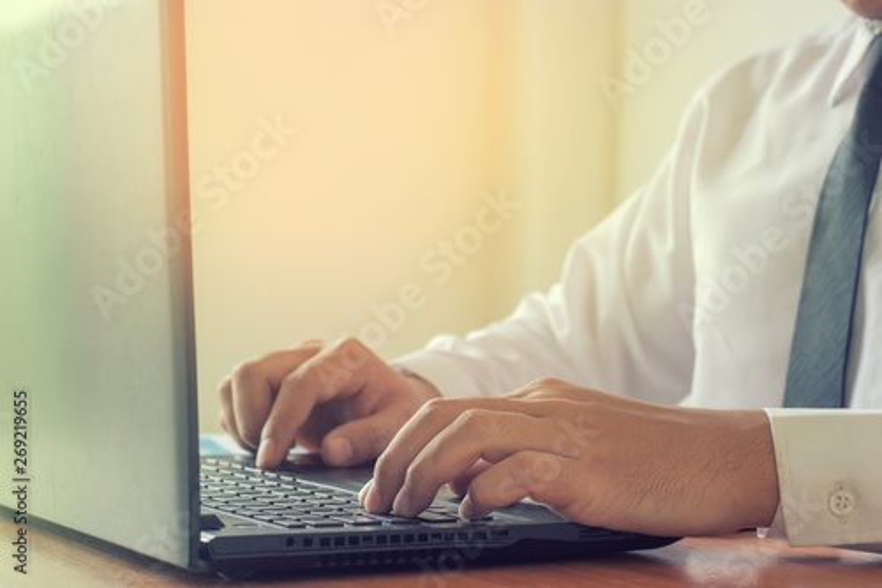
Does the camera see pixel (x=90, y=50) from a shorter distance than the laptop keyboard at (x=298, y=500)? yes
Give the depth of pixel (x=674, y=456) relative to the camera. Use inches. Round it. approx. 29 inches
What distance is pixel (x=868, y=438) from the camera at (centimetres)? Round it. approx. 76 centimetres
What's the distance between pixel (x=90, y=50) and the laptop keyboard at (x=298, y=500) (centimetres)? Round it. approx. 22 centimetres
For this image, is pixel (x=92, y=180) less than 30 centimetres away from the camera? no
